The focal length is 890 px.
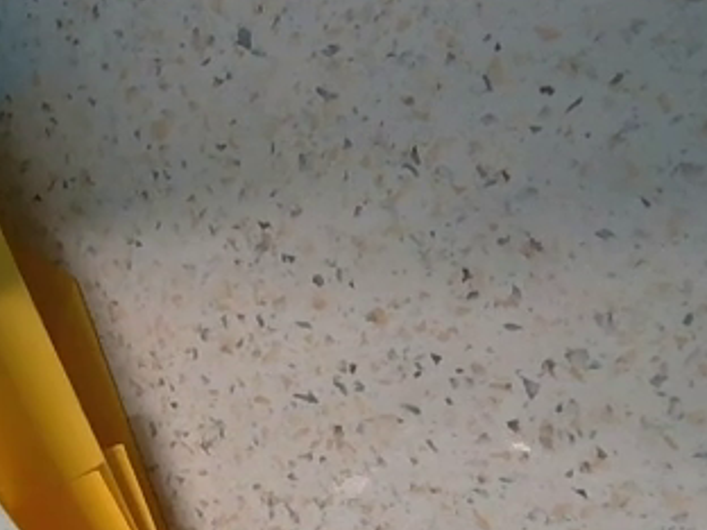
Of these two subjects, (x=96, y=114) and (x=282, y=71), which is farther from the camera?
(x=96, y=114)

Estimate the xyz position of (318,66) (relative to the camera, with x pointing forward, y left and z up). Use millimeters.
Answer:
(164, 6, 35)

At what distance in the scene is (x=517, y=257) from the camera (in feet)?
0.48

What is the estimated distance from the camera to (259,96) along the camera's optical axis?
171 millimetres

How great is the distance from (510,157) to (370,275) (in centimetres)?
3.3

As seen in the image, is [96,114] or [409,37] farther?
[96,114]

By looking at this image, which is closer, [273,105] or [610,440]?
[610,440]

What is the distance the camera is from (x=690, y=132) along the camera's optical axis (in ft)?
0.44

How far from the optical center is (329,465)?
168 millimetres

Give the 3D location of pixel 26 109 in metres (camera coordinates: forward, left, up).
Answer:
(0.205, 0.075, 0.035)

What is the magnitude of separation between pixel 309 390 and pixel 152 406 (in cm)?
4.2

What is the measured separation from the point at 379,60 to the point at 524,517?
82 mm

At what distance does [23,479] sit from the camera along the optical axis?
199 millimetres

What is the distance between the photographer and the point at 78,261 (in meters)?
0.20

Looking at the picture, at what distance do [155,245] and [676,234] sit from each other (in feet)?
0.34

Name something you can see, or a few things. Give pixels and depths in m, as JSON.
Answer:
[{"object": "plane", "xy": [23, 483], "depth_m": 0.199}]

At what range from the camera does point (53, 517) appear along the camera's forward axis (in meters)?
0.20

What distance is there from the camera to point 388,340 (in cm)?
16.0
